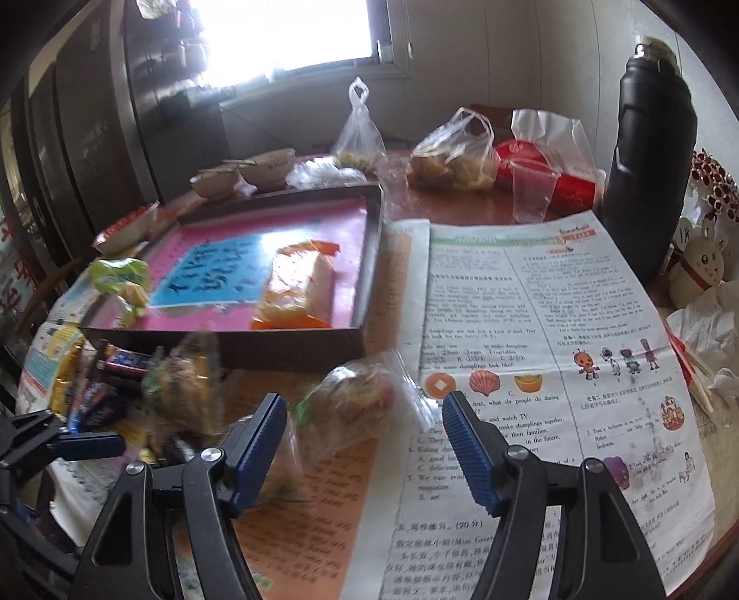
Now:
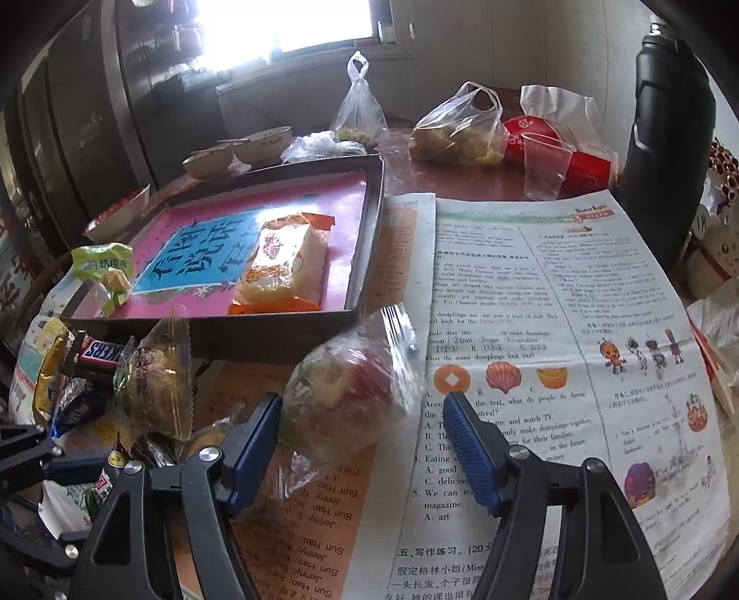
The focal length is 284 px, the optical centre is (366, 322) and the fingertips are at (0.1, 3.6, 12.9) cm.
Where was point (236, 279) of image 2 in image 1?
[253, 298]
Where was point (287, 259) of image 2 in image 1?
[300, 282]
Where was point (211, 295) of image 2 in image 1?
[230, 311]
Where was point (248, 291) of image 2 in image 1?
[267, 310]
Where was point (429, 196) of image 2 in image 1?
[424, 223]
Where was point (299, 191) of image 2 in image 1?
[304, 216]
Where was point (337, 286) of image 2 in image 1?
[343, 306]
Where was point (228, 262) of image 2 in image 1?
[243, 282]
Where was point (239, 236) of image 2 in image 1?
[251, 258]
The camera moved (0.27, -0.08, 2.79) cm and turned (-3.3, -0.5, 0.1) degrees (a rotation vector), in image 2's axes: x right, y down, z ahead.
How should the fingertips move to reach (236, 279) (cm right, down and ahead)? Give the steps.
Same point in image 1: (253, 298)
Lens distortion: too large to triangulate
Depth by eye ~ 18.8 cm
Right of the camera ~ -9.4 cm
Down from the camera ~ -3.1 cm
Offset = (right, down, depth) - fingertips = (-9.4, -3.1, 18.8) - (0.1, 3.6, 12.9) = (-9.5, -6.7, 5.9) cm
If I closed now, would that point be between the fingertips? no
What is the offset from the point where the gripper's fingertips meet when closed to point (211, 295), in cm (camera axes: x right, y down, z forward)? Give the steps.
Same point in image 1: (230, 311)
Lens distortion: too large to triangulate
Depth by eye ~ 17.9 cm
Right of the camera ~ -11.0 cm
Down from the camera ~ -2.0 cm
Offset = (right, down, depth) - fingertips = (-11.0, -2.0, 17.9) - (0.1, 3.6, 12.9) = (-11.1, -5.6, 5.0) cm
If I closed now, would that point be between the fingertips? no
